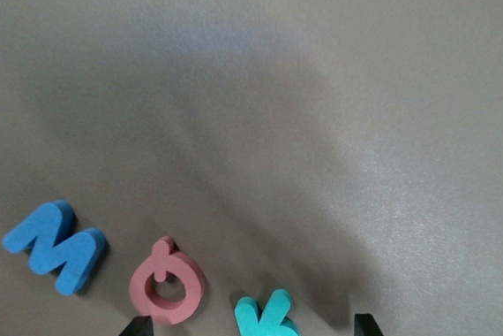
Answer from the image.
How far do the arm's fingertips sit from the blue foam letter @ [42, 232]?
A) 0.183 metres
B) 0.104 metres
B
